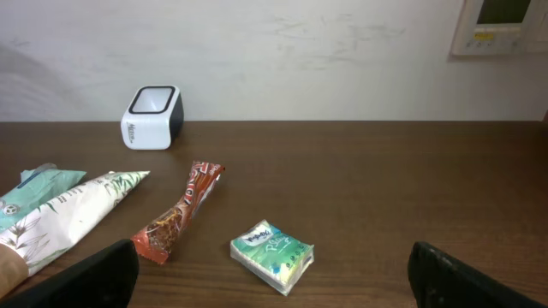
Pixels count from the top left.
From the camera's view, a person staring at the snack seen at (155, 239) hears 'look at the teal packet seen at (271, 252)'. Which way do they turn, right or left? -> Right
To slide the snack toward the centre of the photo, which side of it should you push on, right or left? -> Left
